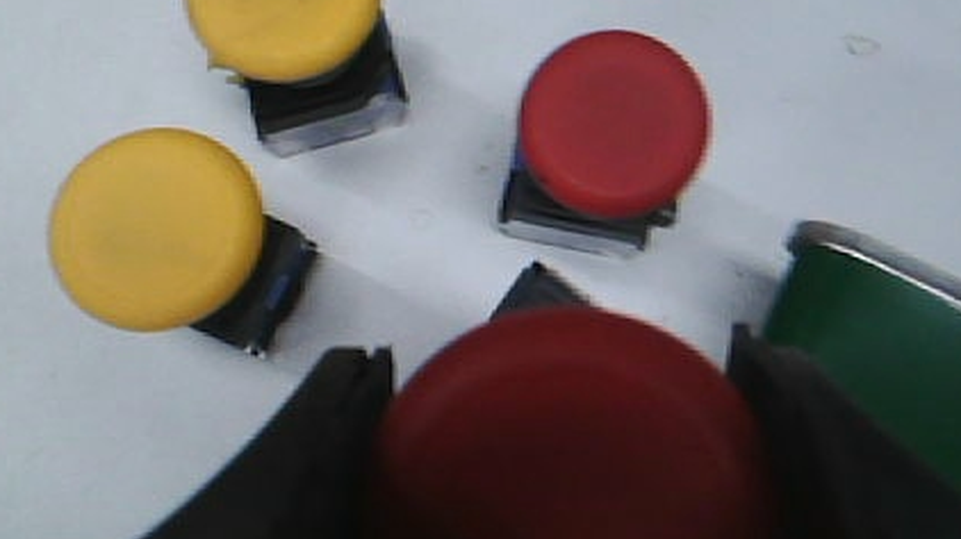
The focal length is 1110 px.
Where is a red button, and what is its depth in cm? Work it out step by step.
Pixel: (615, 114)
Edges: (520, 123), (709, 123)
Apparent span = 709 - 520 = 189 px
True span ≈ 3.7 cm
Distance = focal length × true span / apparent span = 1110 × 3.7 / 189 = 21.7 cm
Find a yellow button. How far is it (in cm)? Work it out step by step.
Pixel: (155, 239)
Edges: (51, 229), (263, 229)
Apparent span = 263 - 51 = 212 px
True span ≈ 3.7 cm
Distance = focal length × true span / apparent span = 1110 × 3.7 / 212 = 19.4 cm
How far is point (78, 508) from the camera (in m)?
0.265
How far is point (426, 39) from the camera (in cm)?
29.6
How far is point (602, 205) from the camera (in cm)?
21.6
